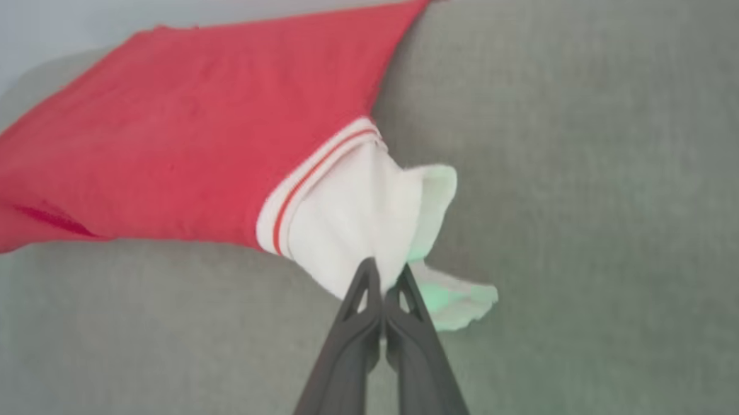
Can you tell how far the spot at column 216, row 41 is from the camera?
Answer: approx. 29.4 cm
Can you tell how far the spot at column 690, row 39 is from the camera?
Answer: approx. 17.8 cm
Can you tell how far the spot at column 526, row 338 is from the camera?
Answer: approx. 16.0 cm
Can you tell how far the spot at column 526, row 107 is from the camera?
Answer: approx. 19.2 cm
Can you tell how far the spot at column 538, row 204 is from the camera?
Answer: approx. 17.4 cm
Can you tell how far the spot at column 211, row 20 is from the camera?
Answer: approx. 47.5 cm
